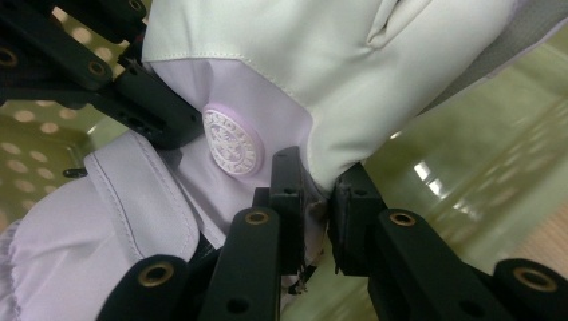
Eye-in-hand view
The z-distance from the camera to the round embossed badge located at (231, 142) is 4 inches.
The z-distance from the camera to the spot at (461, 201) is 6 inches.
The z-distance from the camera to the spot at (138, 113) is 4 inches.
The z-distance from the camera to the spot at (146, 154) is 4 inches.
